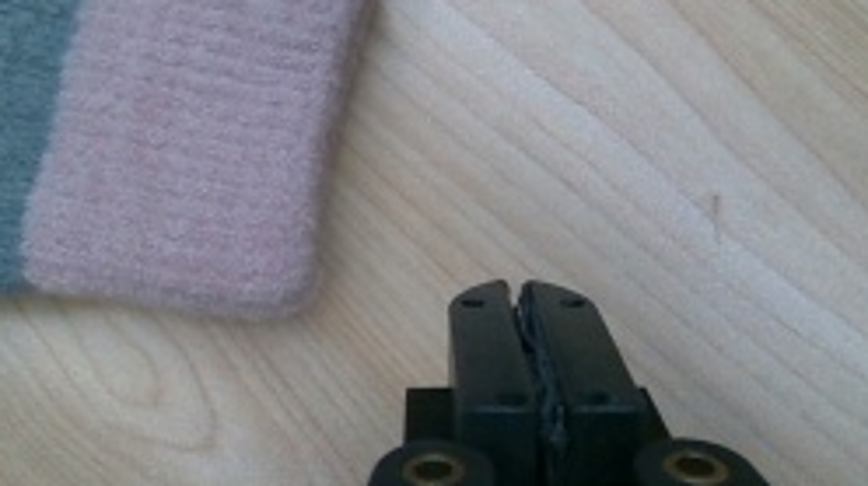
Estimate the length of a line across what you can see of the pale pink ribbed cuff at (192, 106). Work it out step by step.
Physical span ≈ 5.3 cm
Opposite edges: (65, 80), (333, 135)
Span in the image = √((333 - 65)² + (135 - 80)²) = 274 px
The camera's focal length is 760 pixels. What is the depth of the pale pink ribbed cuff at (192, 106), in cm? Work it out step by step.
Depth = focal length · physical span / span in the image = 760 · 5.3 / 274 = 14.7 cm
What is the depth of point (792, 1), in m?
0.160
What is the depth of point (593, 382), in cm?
8.3
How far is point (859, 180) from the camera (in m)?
0.154
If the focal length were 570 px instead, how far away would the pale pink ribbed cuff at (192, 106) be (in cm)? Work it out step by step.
Depth = focal length · physical span / span in the image = 570 · 5.3 / 274 = 11.0 cm
